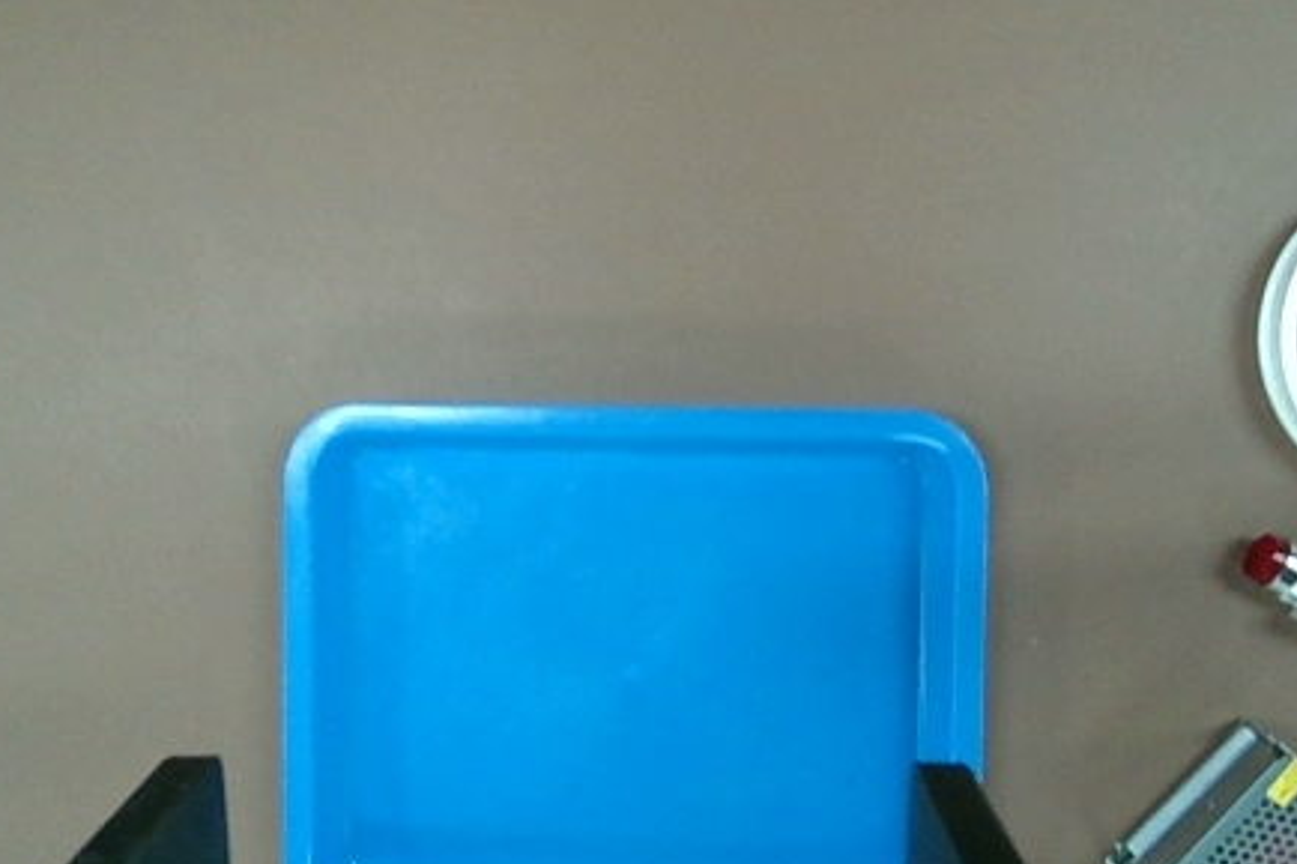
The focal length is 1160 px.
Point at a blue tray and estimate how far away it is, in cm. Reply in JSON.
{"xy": [626, 662], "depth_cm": 57.7}
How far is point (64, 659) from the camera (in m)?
0.591
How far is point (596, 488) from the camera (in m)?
0.576
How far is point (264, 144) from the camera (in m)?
0.584
